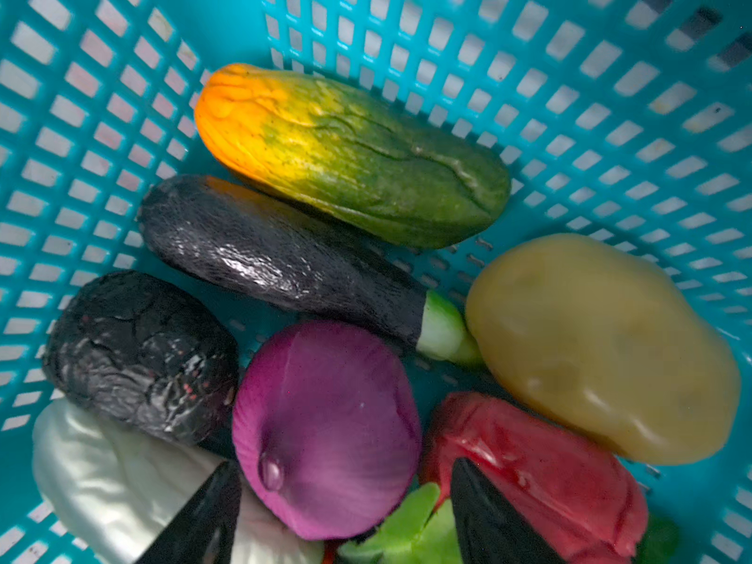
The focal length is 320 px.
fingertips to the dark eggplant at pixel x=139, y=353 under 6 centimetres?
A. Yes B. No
B

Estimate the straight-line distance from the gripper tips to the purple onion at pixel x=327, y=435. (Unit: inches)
0.4 inches

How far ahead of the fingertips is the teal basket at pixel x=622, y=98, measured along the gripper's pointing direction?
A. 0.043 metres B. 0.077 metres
A

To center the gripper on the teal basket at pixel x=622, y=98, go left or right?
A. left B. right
B

